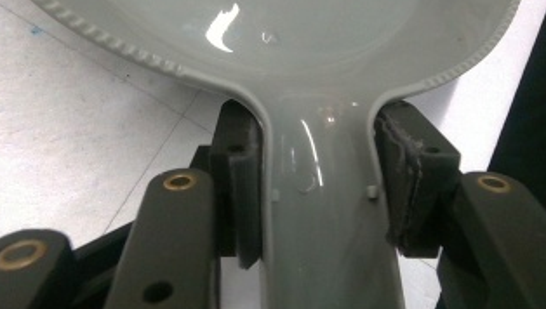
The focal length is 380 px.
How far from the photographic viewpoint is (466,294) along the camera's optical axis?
0.231 feet

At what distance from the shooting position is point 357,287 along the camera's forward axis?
0.082 meters

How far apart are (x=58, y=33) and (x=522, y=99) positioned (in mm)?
275

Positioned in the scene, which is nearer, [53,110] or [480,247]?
[480,247]

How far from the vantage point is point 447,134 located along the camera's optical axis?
141 millimetres

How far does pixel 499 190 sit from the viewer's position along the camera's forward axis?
0.075m

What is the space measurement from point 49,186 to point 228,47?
6.6cm

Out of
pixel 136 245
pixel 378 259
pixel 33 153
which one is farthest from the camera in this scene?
pixel 33 153

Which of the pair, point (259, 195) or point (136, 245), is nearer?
point (136, 245)

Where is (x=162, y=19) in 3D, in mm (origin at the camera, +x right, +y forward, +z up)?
(-33, 115, 40)

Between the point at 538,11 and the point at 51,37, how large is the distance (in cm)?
19.7

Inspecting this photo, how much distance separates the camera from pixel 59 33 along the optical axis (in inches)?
4.69

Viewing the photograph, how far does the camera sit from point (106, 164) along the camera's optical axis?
0.373 feet

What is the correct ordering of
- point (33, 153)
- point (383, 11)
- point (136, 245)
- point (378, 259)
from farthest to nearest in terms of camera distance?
1. point (383, 11)
2. point (33, 153)
3. point (378, 259)
4. point (136, 245)

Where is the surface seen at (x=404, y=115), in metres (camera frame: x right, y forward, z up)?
(0.034, 0.096, 0.010)

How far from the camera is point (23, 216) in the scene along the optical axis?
0.106 m

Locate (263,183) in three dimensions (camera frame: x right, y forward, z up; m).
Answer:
(-0.002, 0.088, -0.007)

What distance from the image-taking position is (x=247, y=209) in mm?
83

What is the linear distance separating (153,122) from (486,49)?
4.06 inches

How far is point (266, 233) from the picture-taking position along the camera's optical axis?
3.42 inches

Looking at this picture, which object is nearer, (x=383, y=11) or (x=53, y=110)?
(x=53, y=110)

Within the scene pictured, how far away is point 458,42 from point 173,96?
9.2 centimetres
